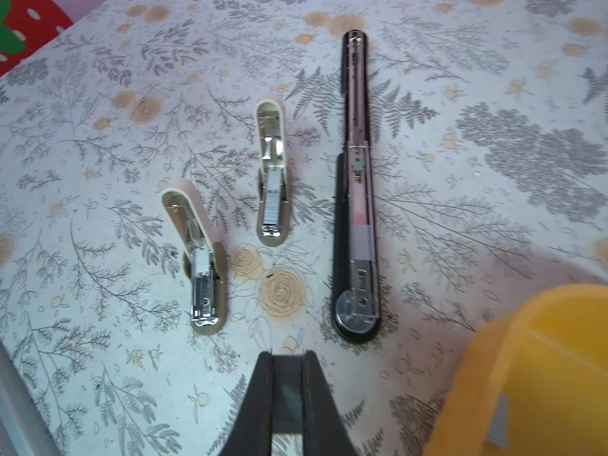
How far away from the viewer does the spot at (208, 441) sit? In mm, please.
Answer:
175
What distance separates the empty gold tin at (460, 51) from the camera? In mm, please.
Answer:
Not in view
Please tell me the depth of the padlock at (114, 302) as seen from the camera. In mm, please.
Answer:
Not in the image
Is there a long black stapler in view? Answer yes or no.
Answer:
Yes
depth of the spot at (348, 35)
In mm, please.
Answer:
270
